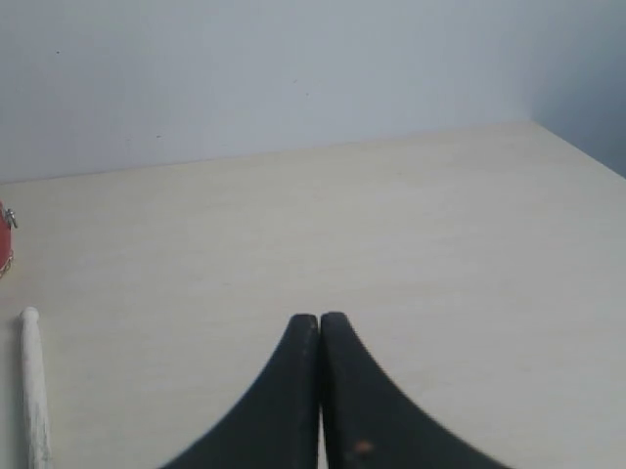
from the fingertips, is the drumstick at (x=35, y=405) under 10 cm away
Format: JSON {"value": false}
